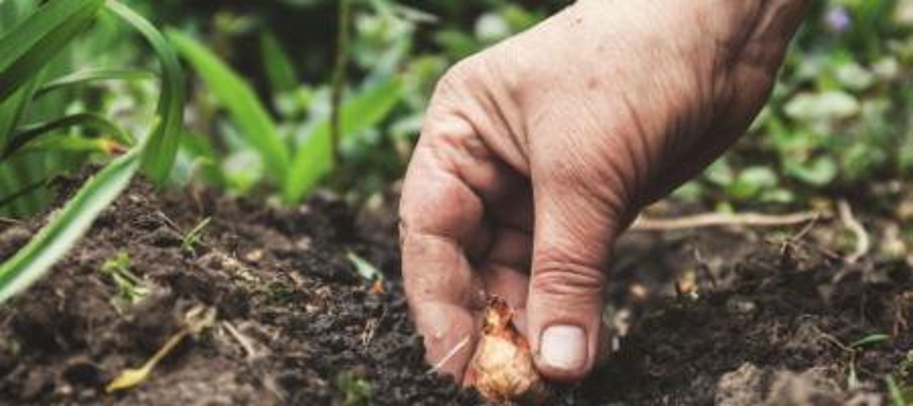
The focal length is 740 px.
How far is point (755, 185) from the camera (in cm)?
40.7
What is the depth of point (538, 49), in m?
0.233
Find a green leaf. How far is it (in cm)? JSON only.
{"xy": [238, 104], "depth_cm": 38.3}
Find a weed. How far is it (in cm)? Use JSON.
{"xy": [851, 352], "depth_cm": 22.5}
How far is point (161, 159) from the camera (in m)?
0.255
